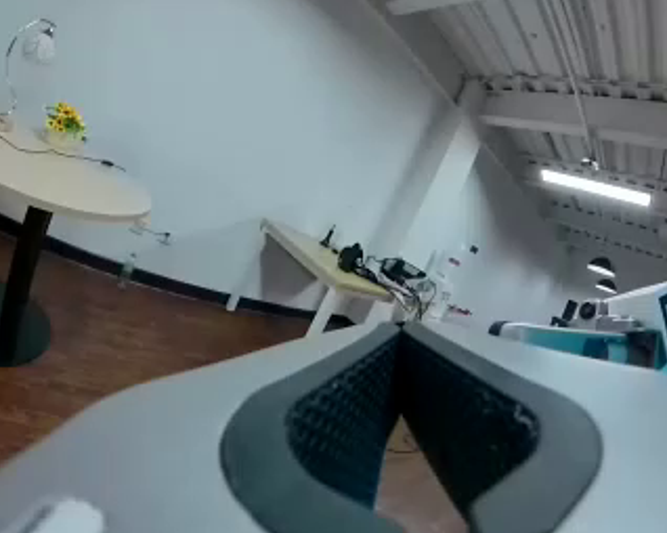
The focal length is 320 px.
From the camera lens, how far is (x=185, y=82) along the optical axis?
1.761 metres

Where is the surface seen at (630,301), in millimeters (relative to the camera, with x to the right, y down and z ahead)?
(265, 53, 224)

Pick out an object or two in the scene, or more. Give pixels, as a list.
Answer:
- lamp [36, 55]

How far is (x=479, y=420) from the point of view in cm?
7.7

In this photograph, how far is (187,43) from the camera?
1.656 metres

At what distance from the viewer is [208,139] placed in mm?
1982

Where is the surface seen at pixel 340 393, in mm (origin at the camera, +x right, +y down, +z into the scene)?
(1, 32, 82)

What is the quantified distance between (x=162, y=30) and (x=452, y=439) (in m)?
2.357

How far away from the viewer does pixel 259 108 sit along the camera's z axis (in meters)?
2.060

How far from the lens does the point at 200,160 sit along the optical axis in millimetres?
2006

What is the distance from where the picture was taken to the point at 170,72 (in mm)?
1689

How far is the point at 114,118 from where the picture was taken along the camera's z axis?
163.1cm
